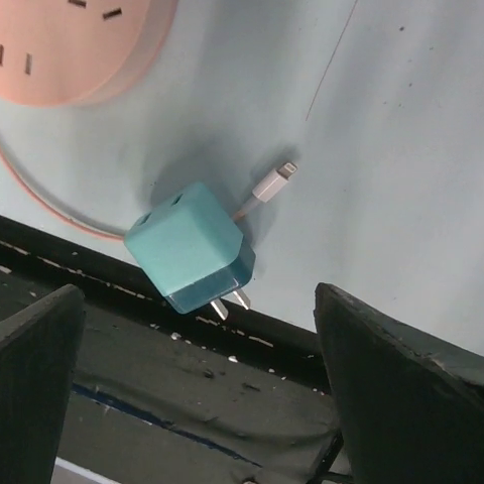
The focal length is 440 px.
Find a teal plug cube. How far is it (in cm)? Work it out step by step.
Pixel: (189, 247)
Edges: (157, 288), (238, 227)
Apparent size = √((238 − 157)² + (288 − 227)²) = 101 px
Physical size ≈ 4.4 cm
Depth = focal length × physical size / apparent size = 440 × 4.4 / 101 = 19.2 cm
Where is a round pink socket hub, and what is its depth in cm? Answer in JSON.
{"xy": [52, 52], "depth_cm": 16.6}
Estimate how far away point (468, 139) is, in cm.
16.9
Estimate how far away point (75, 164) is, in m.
0.21
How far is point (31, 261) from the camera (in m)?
0.24
